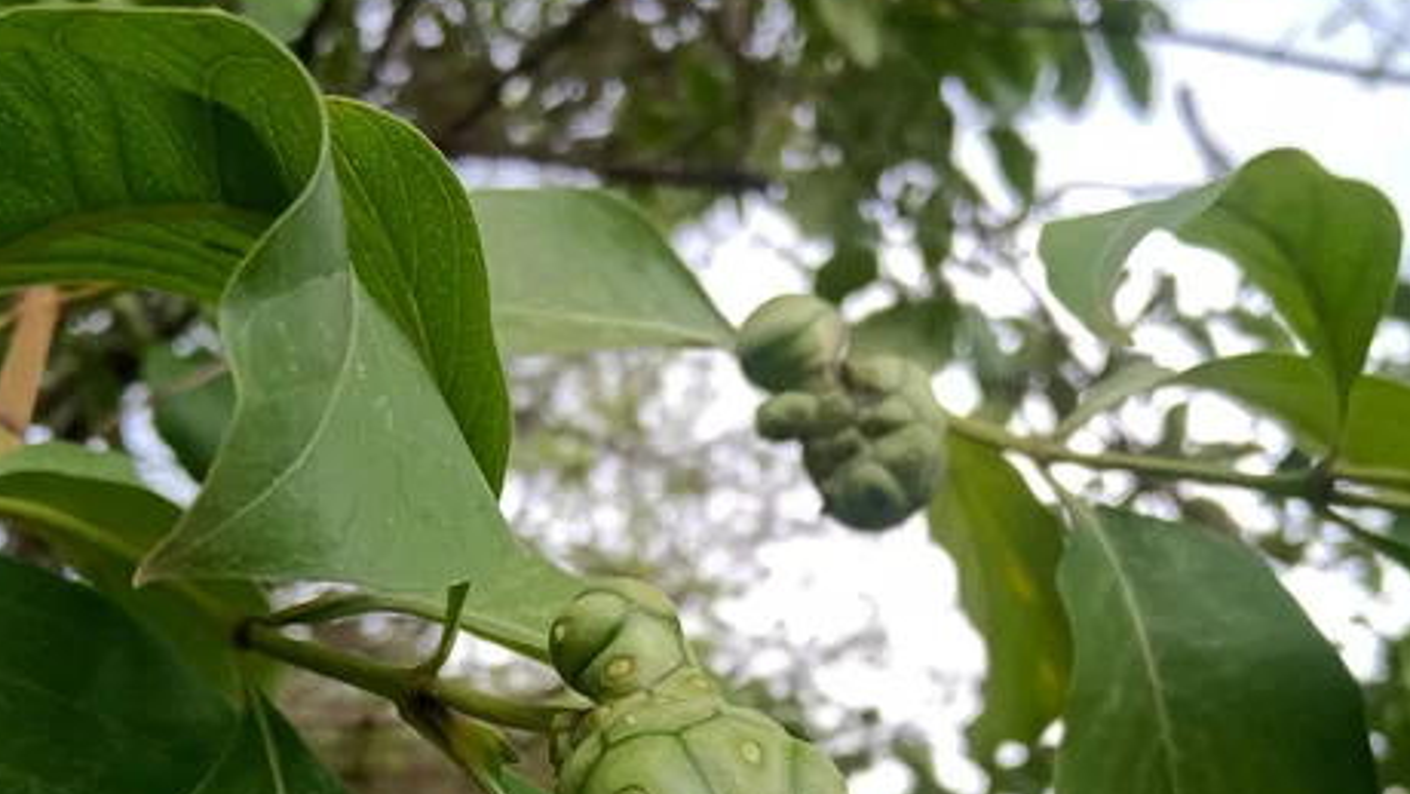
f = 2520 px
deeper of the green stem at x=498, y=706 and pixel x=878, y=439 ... Pixel x=878, y=439
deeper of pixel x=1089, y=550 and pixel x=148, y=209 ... Pixel x=1089, y=550
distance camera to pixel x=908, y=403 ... 0.384 meters
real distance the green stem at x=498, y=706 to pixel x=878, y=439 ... 0.123 meters
